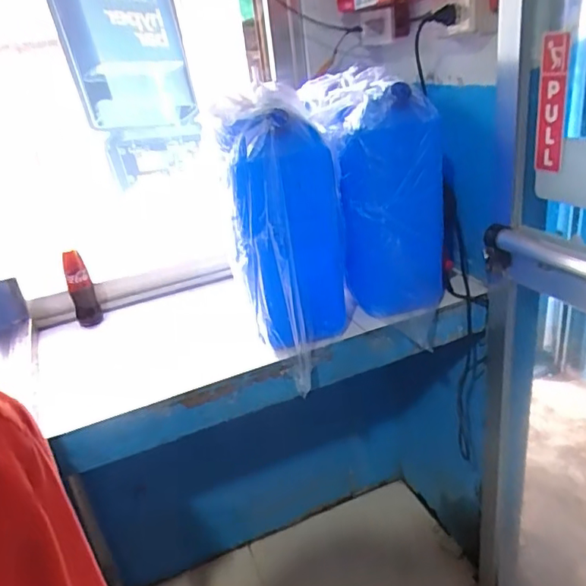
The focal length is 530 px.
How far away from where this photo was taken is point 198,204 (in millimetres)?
1296

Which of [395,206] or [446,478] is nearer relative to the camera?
[395,206]

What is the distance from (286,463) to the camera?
1.547 metres

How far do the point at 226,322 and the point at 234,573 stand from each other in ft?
2.444

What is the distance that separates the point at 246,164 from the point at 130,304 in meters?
0.524

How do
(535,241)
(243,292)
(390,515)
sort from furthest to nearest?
1. (390,515)
2. (243,292)
3. (535,241)

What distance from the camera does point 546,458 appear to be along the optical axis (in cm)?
180.5

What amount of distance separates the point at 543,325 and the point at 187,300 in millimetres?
1498

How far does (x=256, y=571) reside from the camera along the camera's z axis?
4.950 feet

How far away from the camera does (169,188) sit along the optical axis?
1.264 meters

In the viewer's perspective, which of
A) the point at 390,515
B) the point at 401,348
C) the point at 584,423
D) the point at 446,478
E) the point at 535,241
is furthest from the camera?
the point at 584,423

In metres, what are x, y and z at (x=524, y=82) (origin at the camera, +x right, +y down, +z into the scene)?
(0.384, -0.350, 0.883)

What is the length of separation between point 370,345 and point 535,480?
3.501 ft

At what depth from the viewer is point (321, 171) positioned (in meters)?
0.884

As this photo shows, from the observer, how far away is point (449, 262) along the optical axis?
1114 millimetres

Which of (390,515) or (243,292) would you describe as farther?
(390,515)

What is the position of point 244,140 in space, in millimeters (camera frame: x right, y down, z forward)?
(-75, -237, 825)

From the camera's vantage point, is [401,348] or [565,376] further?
[565,376]

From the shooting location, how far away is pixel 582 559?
59.58 inches

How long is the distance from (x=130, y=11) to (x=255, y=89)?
0.268 metres

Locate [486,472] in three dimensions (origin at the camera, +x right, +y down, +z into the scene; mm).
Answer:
(466, 433, 1283)

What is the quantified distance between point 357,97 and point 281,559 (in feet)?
4.209

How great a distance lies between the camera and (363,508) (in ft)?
5.405
